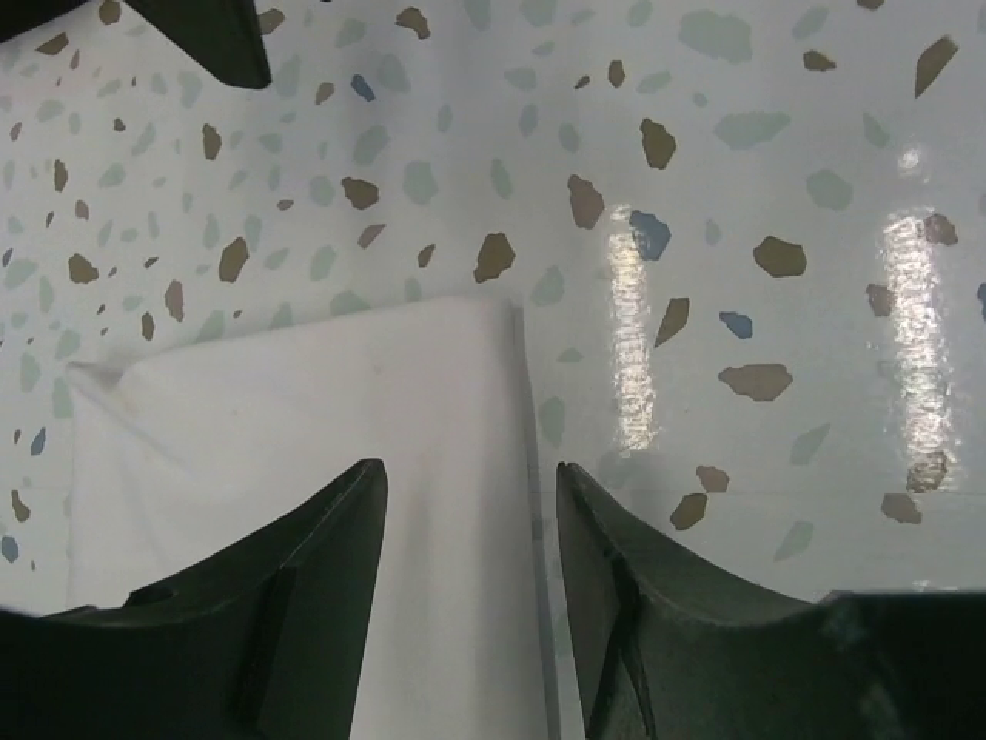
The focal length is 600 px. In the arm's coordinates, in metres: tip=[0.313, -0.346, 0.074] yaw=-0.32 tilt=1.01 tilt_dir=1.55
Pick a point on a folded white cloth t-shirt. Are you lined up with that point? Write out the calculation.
Folded white cloth t-shirt: at (293, 417)
Where the gripper would land if it went straight down: (557, 463)
Error right in the image ~ -0.114 m
Error up in the image ~ 0.017 m
Image right, in the arm's axes = (cos(yaw), sin(yaw)) = (cos(-0.32), sin(-0.32)) = (0.949, -0.315)
Image up, in the arm's axes = (-sin(yaw), cos(yaw)) = (0.315, 0.949)
Move = error right * image right + error up * image up = -0.114 * (0.949, -0.315) + 0.017 * (0.315, 0.949) = (-0.103, 0.052) m
Target = tip + move = (0.313, -0.346) + (-0.103, 0.052) = (0.210, -0.294) m
Length of the move = sqrt((-0.103)**2 + 0.052**2) = 0.115 m
Lined up (within 0.02 m)? 0.115 >= 0.02, so no
